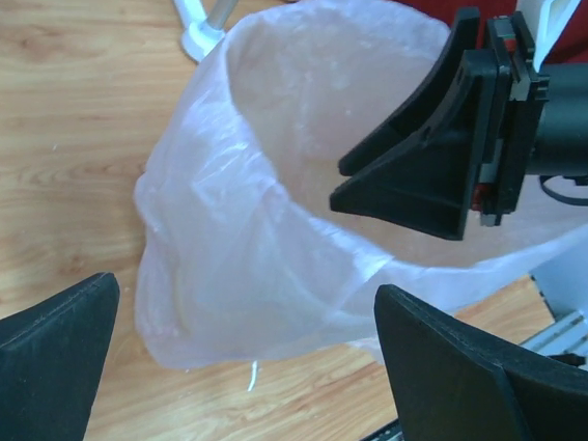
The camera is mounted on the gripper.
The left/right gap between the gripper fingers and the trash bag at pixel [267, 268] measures one centimetre right.
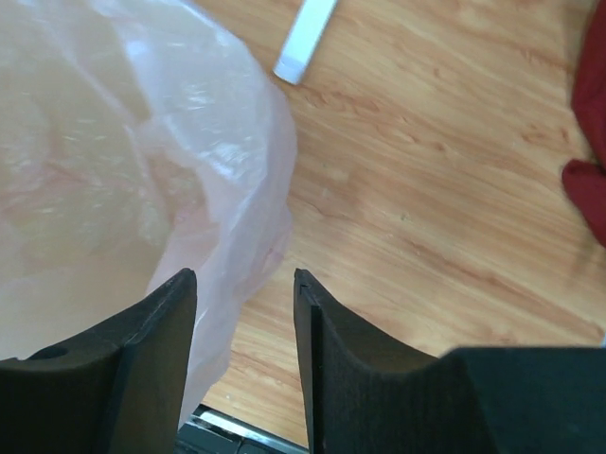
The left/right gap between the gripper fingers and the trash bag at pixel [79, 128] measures fifteen centimetres left.
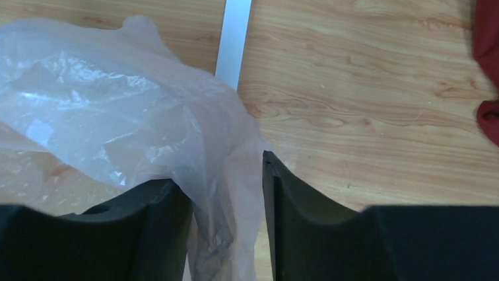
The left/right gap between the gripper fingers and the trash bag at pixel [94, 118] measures five centimetres left.
